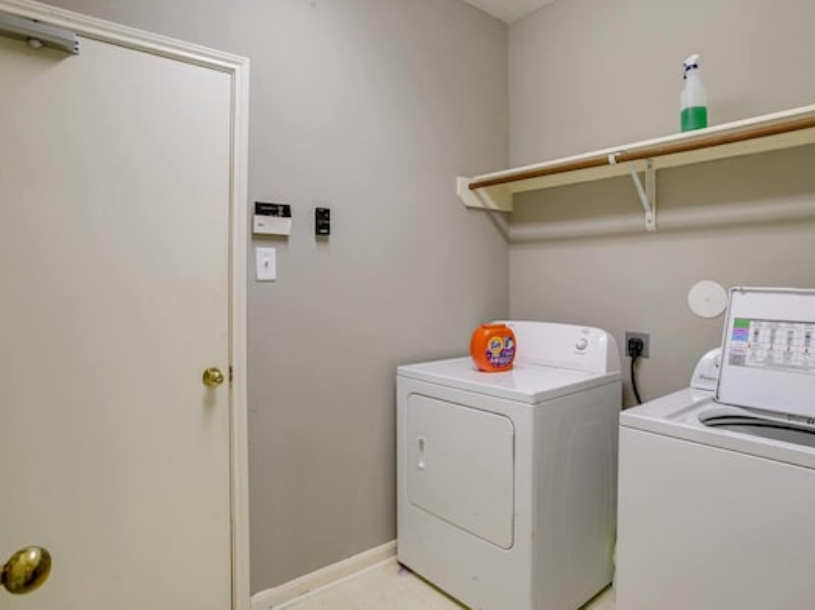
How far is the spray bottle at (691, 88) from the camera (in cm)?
179.1
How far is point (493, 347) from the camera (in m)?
2.059
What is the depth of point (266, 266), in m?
1.841
